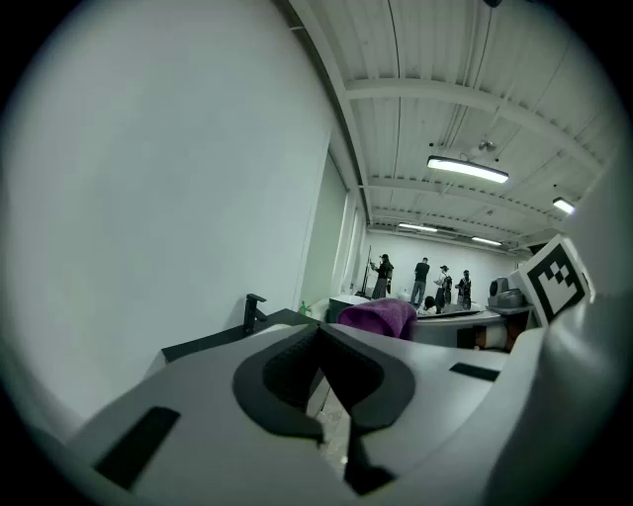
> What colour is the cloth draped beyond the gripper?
The cloth is purple.
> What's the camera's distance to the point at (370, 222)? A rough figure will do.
Estimated at 4.6m.
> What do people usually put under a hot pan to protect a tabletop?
A trivet
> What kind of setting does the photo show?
It shows a large indoor room with pale walls and a high, beamed ceiling.
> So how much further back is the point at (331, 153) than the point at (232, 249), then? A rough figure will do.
Around 1.3m deeper.
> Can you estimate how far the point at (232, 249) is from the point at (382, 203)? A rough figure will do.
Best guess: 4.3m.
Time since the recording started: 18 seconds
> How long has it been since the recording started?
It has been 18 seconds since the recording started.
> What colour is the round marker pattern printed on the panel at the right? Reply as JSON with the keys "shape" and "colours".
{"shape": "square, not round", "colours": "black and white"}
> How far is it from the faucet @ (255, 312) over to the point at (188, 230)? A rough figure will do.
About 0.5m apart.
